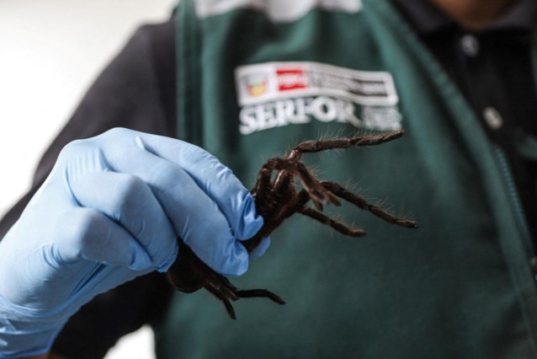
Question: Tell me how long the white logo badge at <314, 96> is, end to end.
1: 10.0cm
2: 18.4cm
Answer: 1: 10.0cm

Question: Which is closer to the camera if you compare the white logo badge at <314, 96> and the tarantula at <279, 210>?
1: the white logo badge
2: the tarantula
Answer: 2: the tarantula

